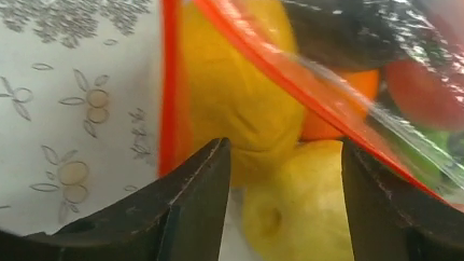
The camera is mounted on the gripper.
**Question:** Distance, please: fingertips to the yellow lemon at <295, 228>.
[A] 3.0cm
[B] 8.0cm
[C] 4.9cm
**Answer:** C

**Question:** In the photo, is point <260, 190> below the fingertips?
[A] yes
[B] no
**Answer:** A

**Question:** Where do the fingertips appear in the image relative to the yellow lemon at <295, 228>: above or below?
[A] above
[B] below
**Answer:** A

